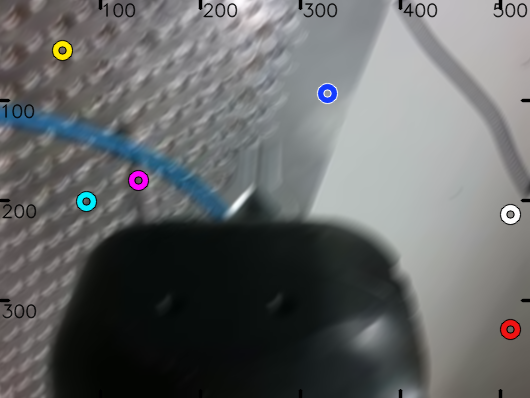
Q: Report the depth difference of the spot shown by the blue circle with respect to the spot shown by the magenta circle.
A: Around 2.3 inches, I think.
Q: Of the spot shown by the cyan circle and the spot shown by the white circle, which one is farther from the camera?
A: Looks like the spot shown by the white circle.
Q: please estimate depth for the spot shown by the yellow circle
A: 10.1 inches from the camera.
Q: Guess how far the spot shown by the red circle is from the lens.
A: Roughly 77.8 inches.
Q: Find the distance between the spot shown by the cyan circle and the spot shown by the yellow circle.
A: The distance is about 3.6 inches.
